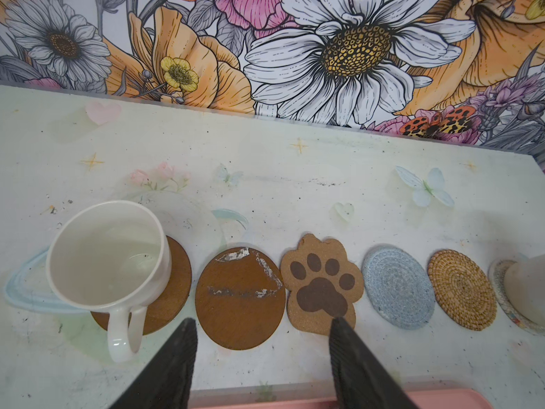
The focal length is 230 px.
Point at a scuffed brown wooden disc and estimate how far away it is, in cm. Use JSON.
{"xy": [240, 298], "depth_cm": 27.9}
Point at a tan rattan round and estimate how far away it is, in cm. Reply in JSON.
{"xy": [461, 288], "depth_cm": 35.0}
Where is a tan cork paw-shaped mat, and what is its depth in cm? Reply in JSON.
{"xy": [320, 283], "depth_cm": 31.1}
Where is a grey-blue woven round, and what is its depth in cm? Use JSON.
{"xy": [398, 287], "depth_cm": 32.9}
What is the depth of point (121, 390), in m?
0.231
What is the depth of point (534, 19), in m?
0.340
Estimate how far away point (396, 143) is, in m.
0.481
